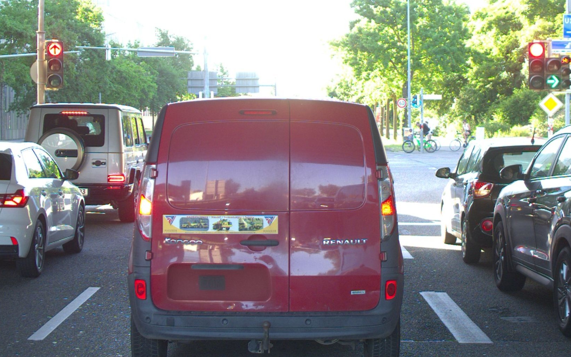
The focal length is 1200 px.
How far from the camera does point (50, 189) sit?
504 inches

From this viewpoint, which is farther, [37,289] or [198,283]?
[37,289]

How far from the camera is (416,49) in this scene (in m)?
75.3

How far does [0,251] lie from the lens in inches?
473

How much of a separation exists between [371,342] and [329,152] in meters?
1.19

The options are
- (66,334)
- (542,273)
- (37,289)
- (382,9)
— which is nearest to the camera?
(66,334)

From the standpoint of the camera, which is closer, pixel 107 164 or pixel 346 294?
pixel 346 294

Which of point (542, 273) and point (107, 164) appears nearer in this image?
point (542, 273)

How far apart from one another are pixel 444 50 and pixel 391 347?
65.2m

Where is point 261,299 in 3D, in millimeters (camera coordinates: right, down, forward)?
(-142, 724, 7264)

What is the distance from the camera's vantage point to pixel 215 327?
725cm

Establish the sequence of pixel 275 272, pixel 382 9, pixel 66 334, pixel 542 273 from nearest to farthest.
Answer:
1. pixel 275 272
2. pixel 66 334
3. pixel 542 273
4. pixel 382 9

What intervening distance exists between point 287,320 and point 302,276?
28 cm

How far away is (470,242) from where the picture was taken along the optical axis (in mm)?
15170

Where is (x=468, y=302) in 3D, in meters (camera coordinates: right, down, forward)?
(1.71, 1.15, 11.24)

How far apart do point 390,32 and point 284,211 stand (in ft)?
225

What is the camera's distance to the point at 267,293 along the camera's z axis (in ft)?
23.7

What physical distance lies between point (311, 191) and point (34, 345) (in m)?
2.70

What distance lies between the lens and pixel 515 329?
9.72 m

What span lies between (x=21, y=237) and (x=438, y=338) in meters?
4.74

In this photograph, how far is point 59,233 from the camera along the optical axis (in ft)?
42.9

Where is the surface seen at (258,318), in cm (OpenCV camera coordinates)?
(-17, 84, 729)

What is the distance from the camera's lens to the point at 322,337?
7.22m
